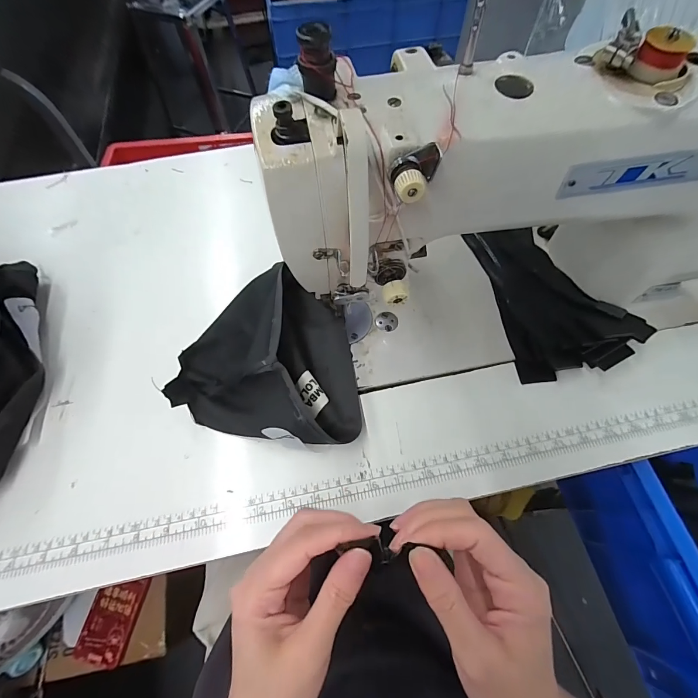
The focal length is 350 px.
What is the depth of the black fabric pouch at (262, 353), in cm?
33.8
